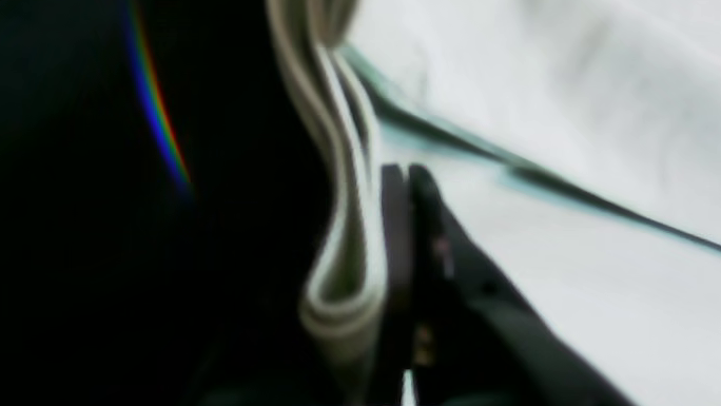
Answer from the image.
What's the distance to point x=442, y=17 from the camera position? roughly 13.5 cm
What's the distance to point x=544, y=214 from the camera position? roughly 15.1 cm
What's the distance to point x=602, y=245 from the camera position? roughly 15.7 cm
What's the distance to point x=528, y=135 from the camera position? roughly 14.5 cm
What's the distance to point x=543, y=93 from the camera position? roughly 14.7 cm
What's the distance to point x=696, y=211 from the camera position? roughly 16.5 cm
